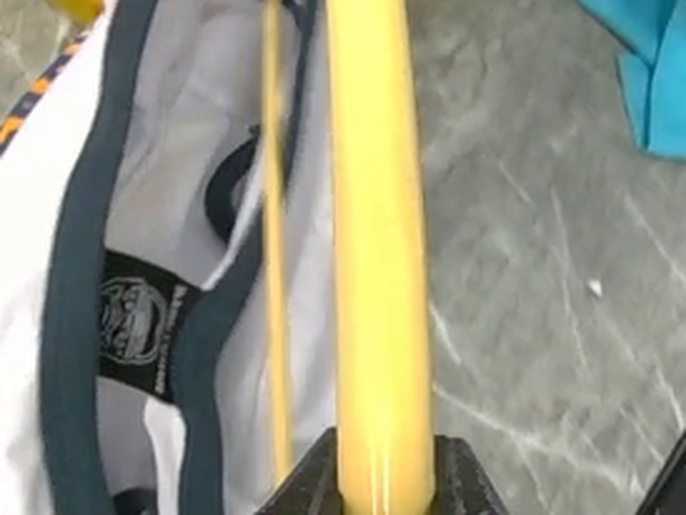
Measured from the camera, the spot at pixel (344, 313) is 121 mm away.
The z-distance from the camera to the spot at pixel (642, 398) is 444 mm.
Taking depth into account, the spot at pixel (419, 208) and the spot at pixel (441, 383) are 312 mm apart.
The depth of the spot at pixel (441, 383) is 430 mm.
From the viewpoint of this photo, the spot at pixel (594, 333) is 454 mm away.
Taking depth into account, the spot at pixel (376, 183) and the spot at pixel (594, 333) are 351 mm apart.
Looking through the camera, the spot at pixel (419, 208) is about 126 mm away.
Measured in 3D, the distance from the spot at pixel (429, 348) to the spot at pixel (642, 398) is 352 mm.
